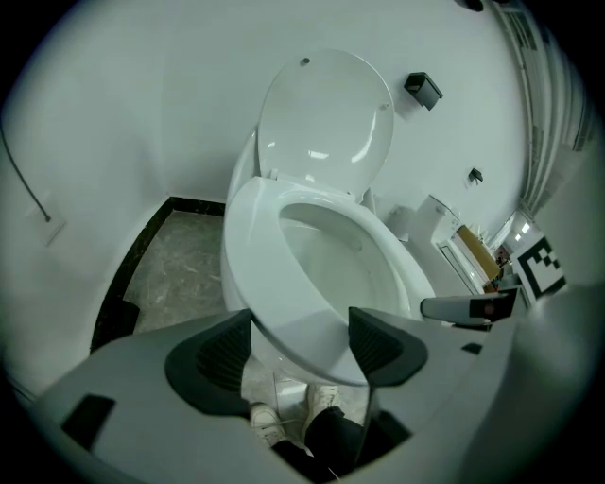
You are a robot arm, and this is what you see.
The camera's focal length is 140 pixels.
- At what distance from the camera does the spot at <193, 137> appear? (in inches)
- 18.4 in.
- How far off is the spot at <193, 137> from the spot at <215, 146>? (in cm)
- 11.6 cm.
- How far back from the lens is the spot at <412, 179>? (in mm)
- 794 mm.
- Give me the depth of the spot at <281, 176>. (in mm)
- 334 mm.
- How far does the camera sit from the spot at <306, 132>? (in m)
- 0.304 m.
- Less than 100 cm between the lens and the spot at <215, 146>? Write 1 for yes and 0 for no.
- 1
